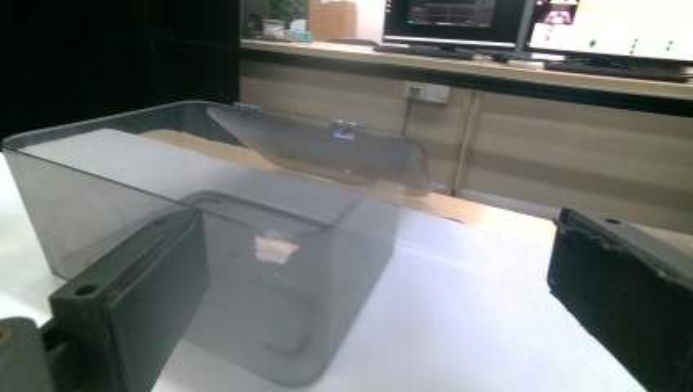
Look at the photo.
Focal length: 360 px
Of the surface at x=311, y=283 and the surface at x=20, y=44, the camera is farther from the surface at x=20, y=44.
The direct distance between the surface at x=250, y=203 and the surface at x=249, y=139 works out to sixty-nine millimetres.
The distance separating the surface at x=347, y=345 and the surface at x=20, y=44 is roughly one thousand three hundred forty-one millimetres.
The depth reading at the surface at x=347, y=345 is two hundred nineteen millimetres.
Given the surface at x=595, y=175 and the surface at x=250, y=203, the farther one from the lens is the surface at x=595, y=175.
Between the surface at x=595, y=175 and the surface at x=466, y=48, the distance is seven hundred fifty-seven millimetres.
